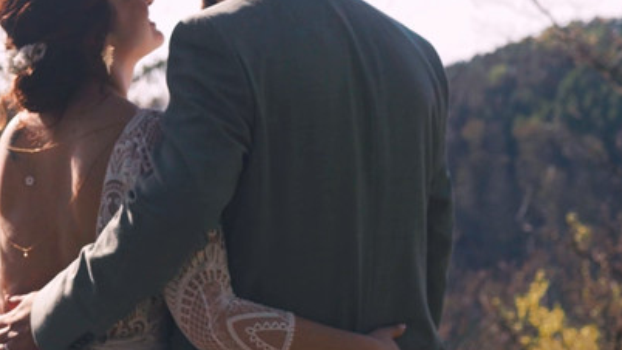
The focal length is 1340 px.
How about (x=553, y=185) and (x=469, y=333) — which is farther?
(x=553, y=185)

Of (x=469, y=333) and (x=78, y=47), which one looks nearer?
(x=78, y=47)

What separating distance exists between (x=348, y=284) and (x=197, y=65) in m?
0.44

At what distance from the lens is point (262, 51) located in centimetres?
211

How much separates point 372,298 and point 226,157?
15.2 inches

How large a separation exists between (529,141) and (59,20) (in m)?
42.2

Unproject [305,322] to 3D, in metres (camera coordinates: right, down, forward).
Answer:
(-0.01, 0.23, 2.13)

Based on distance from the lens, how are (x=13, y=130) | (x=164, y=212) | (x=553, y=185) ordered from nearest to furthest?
(x=164, y=212) → (x=13, y=130) → (x=553, y=185)

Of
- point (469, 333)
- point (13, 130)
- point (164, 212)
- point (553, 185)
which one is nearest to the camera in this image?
point (164, 212)

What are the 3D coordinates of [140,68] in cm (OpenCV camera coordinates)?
(-147, -91, 1141)

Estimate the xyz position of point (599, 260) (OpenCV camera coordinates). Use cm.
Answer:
(364, 108, 1751)

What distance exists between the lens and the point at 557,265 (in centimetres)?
3352

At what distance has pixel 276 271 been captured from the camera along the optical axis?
2159 millimetres

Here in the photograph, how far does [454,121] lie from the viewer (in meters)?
45.6

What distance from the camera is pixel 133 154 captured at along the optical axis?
219 cm

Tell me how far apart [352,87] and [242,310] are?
1.31ft

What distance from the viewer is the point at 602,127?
44.2 metres

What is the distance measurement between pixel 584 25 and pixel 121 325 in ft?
39.7

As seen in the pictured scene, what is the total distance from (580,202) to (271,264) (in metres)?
37.0

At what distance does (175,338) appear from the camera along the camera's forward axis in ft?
7.34

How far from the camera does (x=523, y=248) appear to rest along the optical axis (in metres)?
38.1

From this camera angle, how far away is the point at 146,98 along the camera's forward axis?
37.9 feet

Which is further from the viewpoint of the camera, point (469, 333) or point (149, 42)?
point (469, 333)
